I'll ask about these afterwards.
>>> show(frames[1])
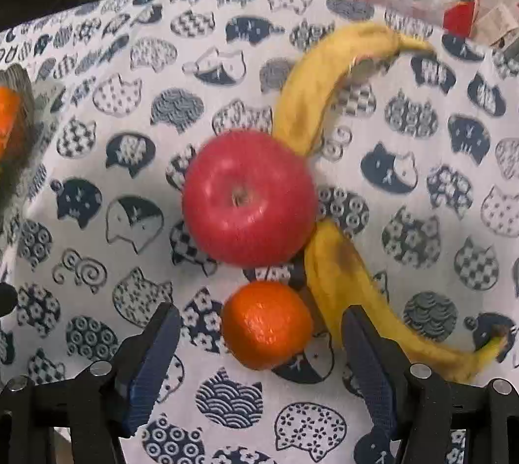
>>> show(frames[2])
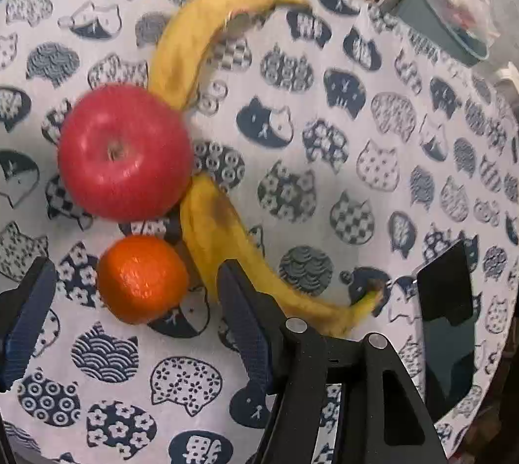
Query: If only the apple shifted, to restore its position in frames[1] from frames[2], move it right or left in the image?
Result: Right
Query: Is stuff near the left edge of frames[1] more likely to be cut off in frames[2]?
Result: Yes
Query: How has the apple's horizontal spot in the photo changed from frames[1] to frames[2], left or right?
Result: Left
